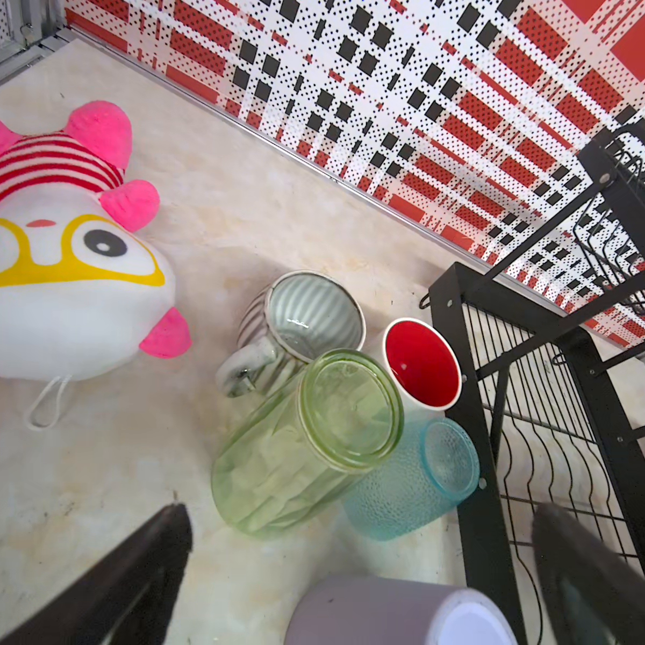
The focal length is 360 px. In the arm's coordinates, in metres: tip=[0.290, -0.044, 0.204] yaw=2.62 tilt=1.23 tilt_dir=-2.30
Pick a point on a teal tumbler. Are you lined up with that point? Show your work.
Teal tumbler: pixel (425, 478)
Going straight down, the gripper lands at: (201, 594)
Gap right in the picture ~ 0.113 m
Gap up in the picture ~ 0.058 m
Picture right, in the arm's axes = (cos(yaw), sin(yaw)) = (cos(2.62), sin(2.62)) = (-0.867, 0.498)
Picture up, in the arm's axes = (-sin(yaw), cos(yaw)) = (-0.498, -0.867)
Move = gap right * picture right + gap up * picture up = 0.113 * (-0.867, 0.498) + 0.058 * (-0.498, -0.867) = (-0.127, 0.006) m
New position = tip + move = (0.290, -0.044) + (-0.127, 0.006) = (0.163, -0.038) m
Length of the move = sqrt((-0.127)**2 + 0.006**2) = 0.127 m
Lined up (within 0.02 m)? 0.127 >= 0.02, so no
